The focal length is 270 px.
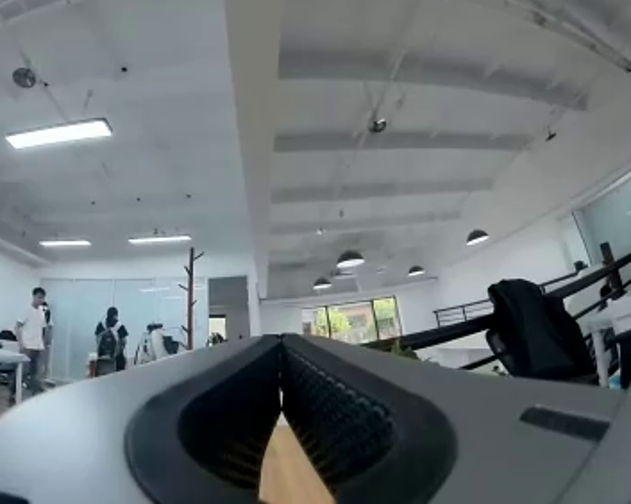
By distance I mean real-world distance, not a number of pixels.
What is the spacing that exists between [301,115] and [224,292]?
13.852 feet

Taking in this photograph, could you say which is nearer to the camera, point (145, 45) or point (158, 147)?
point (145, 45)

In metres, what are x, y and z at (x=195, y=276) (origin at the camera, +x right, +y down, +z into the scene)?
(-2.601, 0.584, 5.590)

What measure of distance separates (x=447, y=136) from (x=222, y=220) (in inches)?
193.79

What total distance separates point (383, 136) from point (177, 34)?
3.29 meters

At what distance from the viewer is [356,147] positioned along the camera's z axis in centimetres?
388.0

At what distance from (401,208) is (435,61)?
390.9 cm

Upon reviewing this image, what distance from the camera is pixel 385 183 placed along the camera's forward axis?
533.9 cm

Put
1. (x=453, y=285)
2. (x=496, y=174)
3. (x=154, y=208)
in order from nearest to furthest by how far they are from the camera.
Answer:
(x=154, y=208) < (x=496, y=174) < (x=453, y=285)

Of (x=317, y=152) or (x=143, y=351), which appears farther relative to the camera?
(x=317, y=152)

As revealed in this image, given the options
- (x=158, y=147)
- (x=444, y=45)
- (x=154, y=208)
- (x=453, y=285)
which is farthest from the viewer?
(x=453, y=285)

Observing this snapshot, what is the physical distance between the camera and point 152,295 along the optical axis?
5257 mm

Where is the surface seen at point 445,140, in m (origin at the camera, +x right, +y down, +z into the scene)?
(2.343, -1.887, 4.317)

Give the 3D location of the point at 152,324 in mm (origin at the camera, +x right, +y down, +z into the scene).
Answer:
(-1444, 701, 2184)

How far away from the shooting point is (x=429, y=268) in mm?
7788

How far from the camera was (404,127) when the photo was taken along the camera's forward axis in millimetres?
3874

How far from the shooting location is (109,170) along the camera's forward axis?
342.1 centimetres

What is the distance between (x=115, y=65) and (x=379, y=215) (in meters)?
5.92

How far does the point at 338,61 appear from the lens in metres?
2.46

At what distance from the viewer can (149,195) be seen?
435.2 centimetres

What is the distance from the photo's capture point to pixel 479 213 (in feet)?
22.58

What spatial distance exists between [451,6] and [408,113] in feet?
5.52
